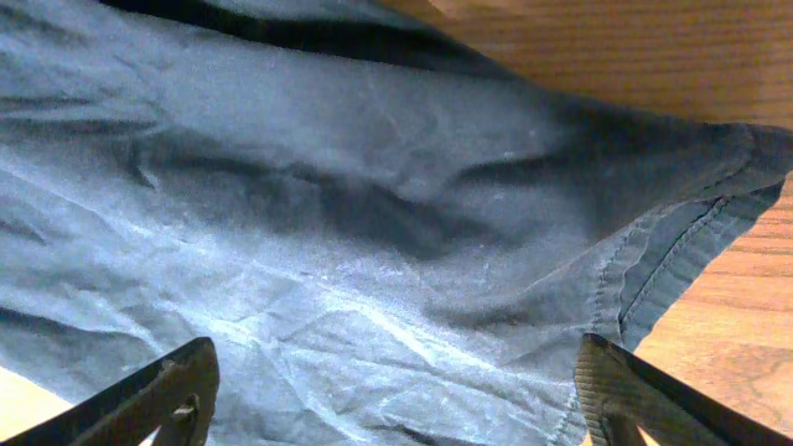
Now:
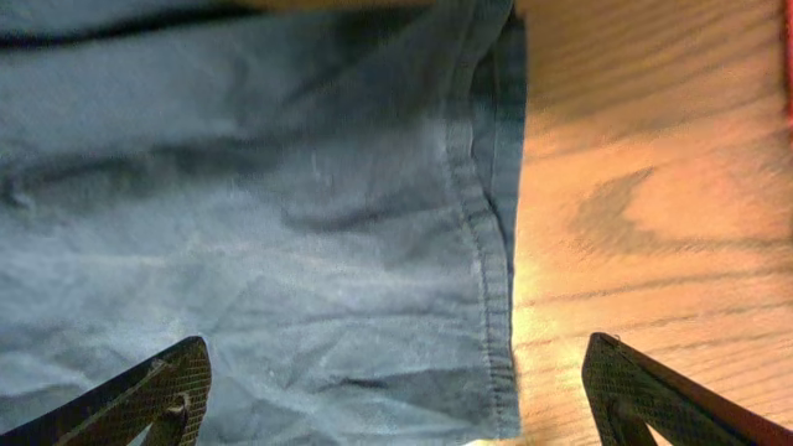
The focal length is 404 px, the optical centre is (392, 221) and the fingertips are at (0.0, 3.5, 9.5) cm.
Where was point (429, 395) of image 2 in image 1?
out of view
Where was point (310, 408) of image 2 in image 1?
[356, 437]
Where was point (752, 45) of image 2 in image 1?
out of view
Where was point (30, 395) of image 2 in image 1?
[97, 335]
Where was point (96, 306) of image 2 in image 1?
[178, 277]
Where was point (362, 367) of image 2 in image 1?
[420, 420]
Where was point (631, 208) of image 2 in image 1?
[769, 381]
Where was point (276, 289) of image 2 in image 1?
[364, 325]
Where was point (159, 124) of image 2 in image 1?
[311, 145]
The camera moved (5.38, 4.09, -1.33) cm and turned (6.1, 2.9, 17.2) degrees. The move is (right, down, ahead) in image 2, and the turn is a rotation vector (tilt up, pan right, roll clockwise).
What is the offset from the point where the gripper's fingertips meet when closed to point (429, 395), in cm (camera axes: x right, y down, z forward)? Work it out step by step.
Same point in image 1: out of view, so can't triangulate
Depth by eye ≈ 21.1 cm
Right of the camera = (x - centre x) * depth / focal length = (429 - 392) * 21.1 / 404 = 1.9 cm
Down from the camera = (y - centre y) * depth / focal length = (395 - 221) * 21.1 / 404 = 9.1 cm
Offset = (right, down, depth) - fingertips = (1.9, 9.1, 21.1) - (0.0, 3.5, 9.5) = (1.9, 5.6, 11.6) cm
Between the fingers? no
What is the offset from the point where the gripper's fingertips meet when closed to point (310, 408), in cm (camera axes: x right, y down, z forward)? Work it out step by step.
Same point in image 1: (356, 437)
Lens distortion: small
With the camera's turn undone = (356, 437) rotated by (-6.1, -2.9, -17.2) degrees = (409, 500)
Disparity in x = 409 - 310 = 99 px
Pixels from centre = 409 - 392 = 17 px
Depth = (focal length * move right - pixels from centre * move ahead) / disparity = (404 * 5.38 - 17 * (-1.33)) / 99 = (2173.52 - (-22.61)) / 99 = 2196.13 / 99 = 22.2 cm
Right of the camera = (x - centre x) * depth / focal length = (310 - 392) * 22.2 / 404 = -4.5 cm
Down from the camera = (y - centre y) * depth / focal length = (408 - 221) * 22.2 / 404 = 10.3 cm
Offset = (right, down, depth) - fingertips = (-4.5, 10.3, 22.2) - (0.0, 3.5, 9.5) = (-4.5, 6.8, 12.7) cm
Between the fingers? no
